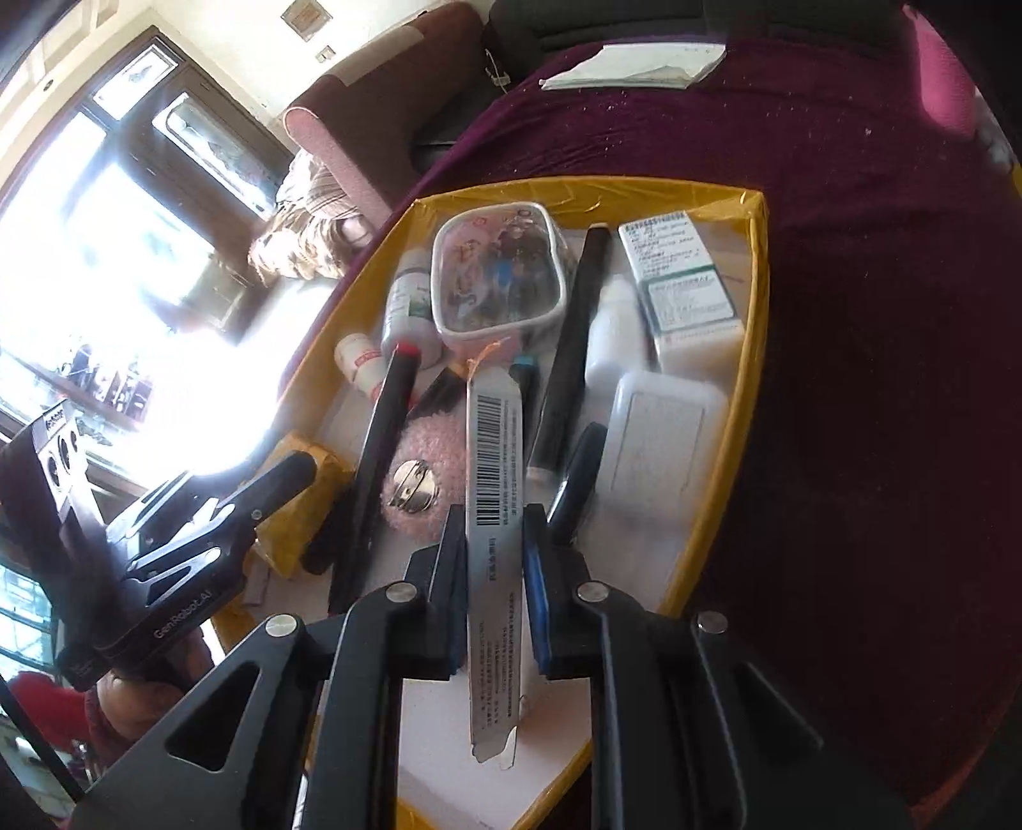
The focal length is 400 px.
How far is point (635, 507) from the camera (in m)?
0.11
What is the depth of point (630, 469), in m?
0.11
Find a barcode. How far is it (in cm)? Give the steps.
Location: (491, 407)
Edge pixels: (487, 525), (489, 396)
Size in pixels = √((489 − 487)² + (525 − 396)²) = 129 px
True size ≈ 3.8 cm
Depth = focal length × true size ÷ size in pixels = 400 × 3.8 ÷ 129 = 11.8 cm
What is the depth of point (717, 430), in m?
0.10
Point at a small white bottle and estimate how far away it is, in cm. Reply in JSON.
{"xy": [615, 350], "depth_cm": 13.8}
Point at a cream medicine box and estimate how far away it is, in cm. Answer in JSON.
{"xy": [697, 327], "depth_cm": 11.7}
